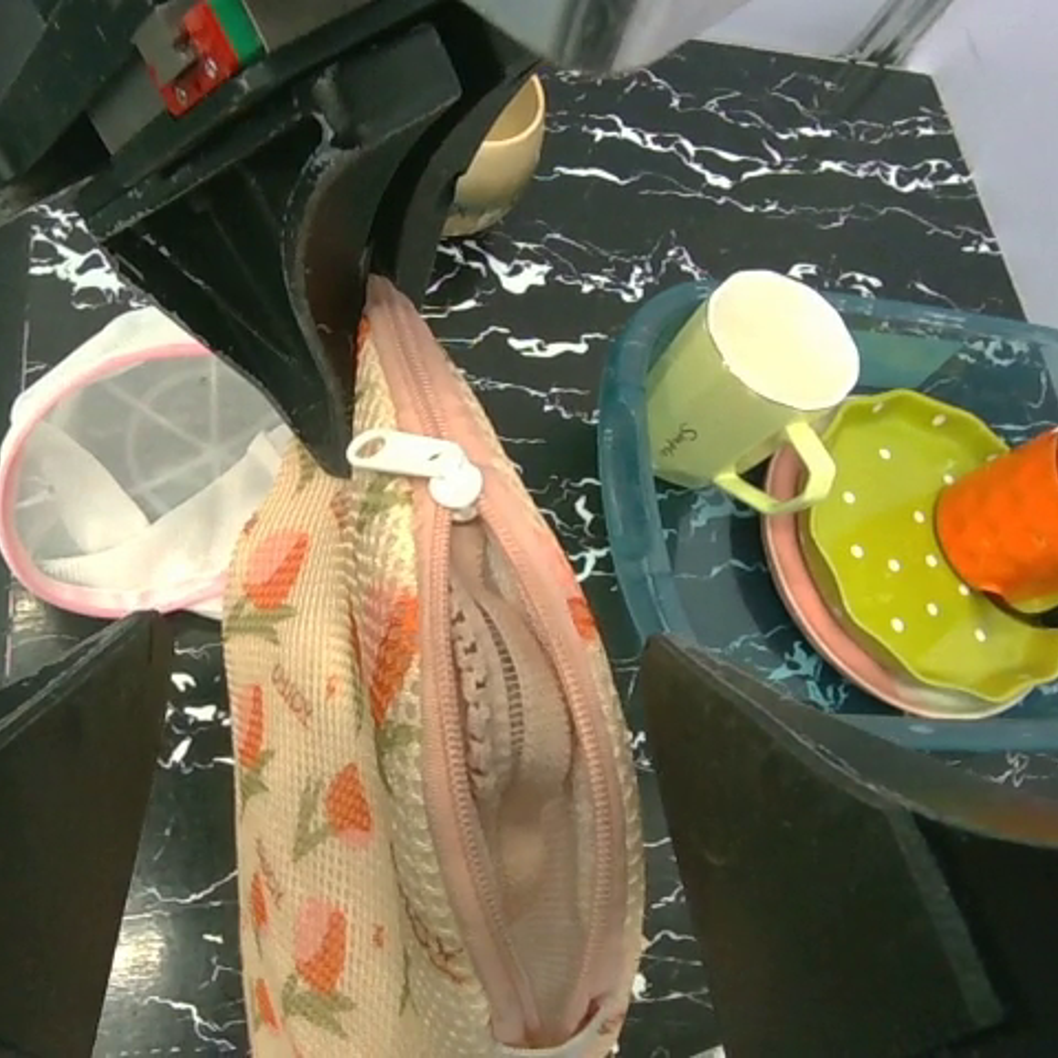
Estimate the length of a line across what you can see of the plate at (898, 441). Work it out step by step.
True size ≈ 18.7 cm
Opposite edges: (866, 398), (979, 697)
Apparent size = sqrt((979 - 866)^2 + (697 - 398)^2) = 320 px
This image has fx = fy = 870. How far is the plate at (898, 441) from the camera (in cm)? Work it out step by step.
Distance from the camera = focal length * true size / apparent size = 870 * 18.7 / 320 = 50.8 cm
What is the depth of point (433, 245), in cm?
17.2
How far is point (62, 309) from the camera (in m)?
0.467
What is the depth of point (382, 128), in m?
0.111
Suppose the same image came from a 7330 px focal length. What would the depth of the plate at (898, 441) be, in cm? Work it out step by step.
Distance from the camera = focal length * true size / apparent size = 7330 * 18.7 / 320 = 428.3 cm
